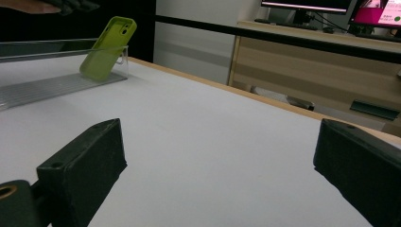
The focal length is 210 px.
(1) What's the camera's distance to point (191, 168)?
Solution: 231 mm
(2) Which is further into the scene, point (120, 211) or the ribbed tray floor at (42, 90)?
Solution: The ribbed tray floor at (42, 90)
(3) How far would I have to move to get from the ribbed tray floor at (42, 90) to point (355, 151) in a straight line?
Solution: 410 mm
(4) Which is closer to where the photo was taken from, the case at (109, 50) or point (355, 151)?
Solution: Point (355, 151)
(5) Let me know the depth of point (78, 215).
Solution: 62 mm
